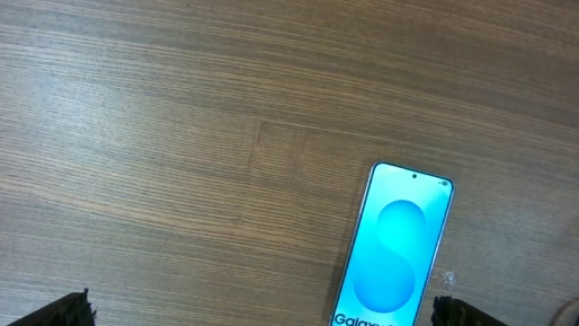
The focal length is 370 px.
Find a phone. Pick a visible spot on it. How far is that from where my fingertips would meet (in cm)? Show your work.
Where the fingertips would meet: at (266, 315), depth: about 9.5 cm
Phone: at (408, 194), depth: about 29.6 cm
Forward = object depth - fingertip depth = 29.6 - 9.5 = 20.1 cm
Right of the fingertips: about 11.4 cm
Down from the fingertips: about -2.7 cm
Distance = sqrt(forward^2 + right^2 + down^2) = sqrt(20.1^2 + 11.4^2 + (-2.7)^2) = 23.3 cm
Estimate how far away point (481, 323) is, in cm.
7.9
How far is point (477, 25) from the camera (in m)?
0.299
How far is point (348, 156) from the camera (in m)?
0.301
